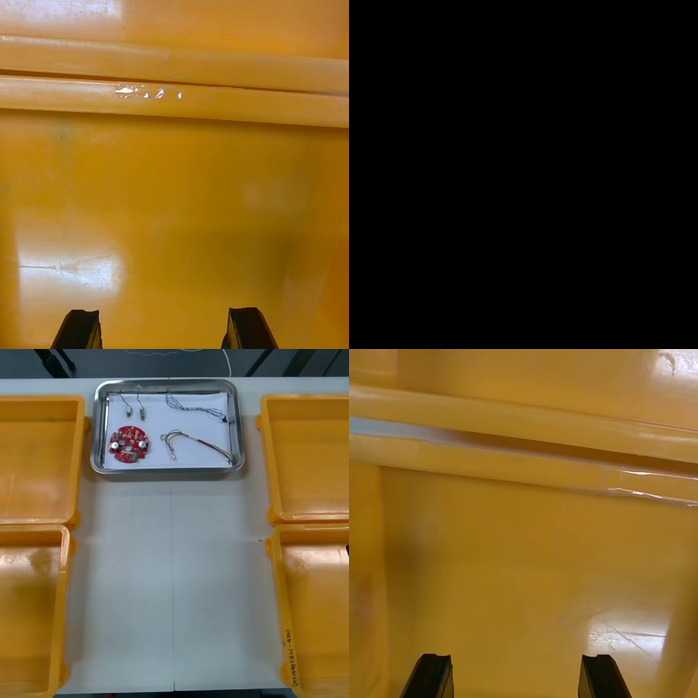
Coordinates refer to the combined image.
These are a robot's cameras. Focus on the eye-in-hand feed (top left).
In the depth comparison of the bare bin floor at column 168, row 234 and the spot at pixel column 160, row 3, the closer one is the spot at pixel column 160, row 3.
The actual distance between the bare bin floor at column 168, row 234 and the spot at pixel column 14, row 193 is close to 0.12 m.
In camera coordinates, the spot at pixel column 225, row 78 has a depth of 0.14 m.
